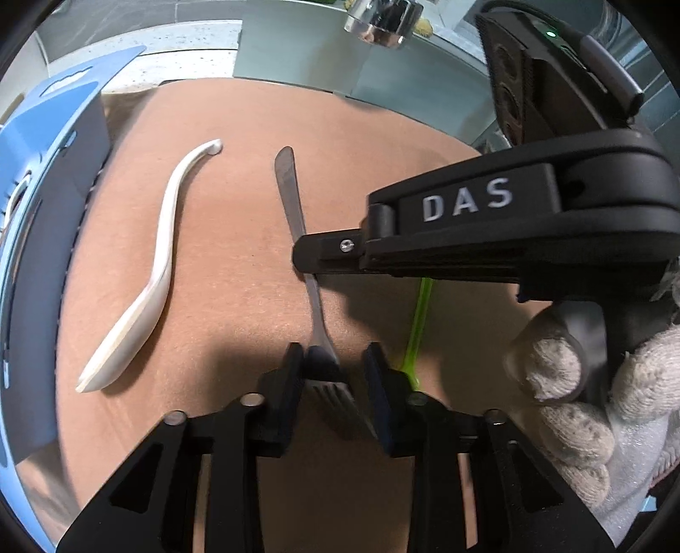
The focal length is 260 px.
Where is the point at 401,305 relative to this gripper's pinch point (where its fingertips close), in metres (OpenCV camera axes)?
(0.038, -0.022, 0.014)

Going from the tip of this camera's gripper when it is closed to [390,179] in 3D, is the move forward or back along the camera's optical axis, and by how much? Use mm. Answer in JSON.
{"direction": "forward", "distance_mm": 39}

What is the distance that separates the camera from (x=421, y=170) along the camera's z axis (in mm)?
183

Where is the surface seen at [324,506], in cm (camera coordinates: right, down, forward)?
(-0.6, 11.7, 10.0)

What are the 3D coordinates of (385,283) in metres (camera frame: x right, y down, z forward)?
(0.028, 0.000, 0.146)

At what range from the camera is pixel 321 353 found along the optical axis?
4.80 inches

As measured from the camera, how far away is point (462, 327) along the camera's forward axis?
0.15 m

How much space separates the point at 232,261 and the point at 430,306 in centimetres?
11.5

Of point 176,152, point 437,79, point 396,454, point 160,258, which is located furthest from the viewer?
point 437,79

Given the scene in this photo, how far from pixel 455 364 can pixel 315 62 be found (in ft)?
0.96

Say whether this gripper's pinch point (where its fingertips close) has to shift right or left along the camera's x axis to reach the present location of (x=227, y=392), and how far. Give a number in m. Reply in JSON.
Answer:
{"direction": "left", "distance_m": 0.050}

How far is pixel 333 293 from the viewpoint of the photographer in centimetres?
13.5

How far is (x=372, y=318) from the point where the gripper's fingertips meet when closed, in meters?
0.03

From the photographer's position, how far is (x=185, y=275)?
116mm

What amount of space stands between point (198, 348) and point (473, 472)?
12.4cm

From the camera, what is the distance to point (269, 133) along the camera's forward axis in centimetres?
15.5

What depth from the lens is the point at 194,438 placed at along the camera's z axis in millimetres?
63

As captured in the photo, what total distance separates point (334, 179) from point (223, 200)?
0.07 m

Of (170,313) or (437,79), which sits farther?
(437,79)

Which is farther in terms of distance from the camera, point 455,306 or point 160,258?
point 455,306

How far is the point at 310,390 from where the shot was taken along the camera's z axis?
0.12m

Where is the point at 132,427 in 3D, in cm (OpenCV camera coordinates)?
(-10.3, 7.3, 8.6)

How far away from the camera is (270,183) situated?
5.64 inches

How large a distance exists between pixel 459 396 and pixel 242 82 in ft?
0.97

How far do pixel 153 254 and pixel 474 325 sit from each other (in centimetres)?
20.1

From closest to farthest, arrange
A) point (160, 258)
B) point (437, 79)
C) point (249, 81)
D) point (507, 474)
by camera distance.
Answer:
point (507, 474)
point (160, 258)
point (249, 81)
point (437, 79)

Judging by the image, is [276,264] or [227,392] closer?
[227,392]
